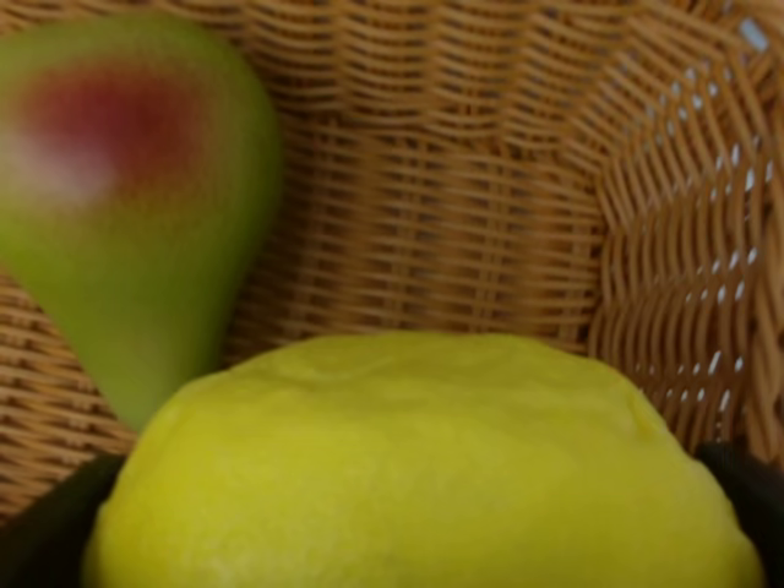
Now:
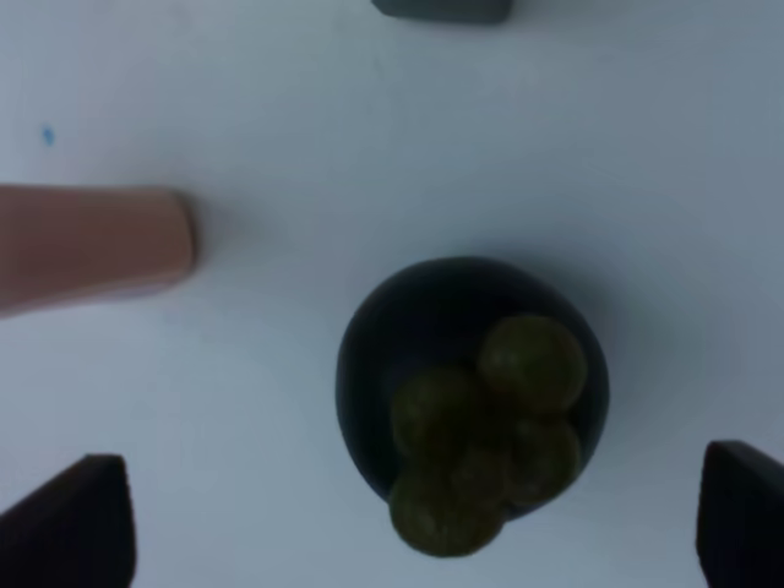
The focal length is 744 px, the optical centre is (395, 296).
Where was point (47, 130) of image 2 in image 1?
out of view
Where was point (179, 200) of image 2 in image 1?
out of view
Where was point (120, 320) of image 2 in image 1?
out of view
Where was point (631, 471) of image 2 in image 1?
out of view
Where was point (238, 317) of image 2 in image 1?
out of view
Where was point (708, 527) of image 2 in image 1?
on the gripper
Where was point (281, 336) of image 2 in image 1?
out of view
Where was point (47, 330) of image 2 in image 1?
out of view
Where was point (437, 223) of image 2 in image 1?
out of view
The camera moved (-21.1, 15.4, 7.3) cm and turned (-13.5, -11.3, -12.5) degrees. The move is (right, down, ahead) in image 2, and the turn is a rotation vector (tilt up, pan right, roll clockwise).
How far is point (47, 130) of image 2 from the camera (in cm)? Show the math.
Match in image 1: out of view, so can't triangulate
Depth ≈ 22.0 cm
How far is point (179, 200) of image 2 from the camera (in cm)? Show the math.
Match in image 1: out of view, so can't triangulate
Depth ≈ 21.5 cm
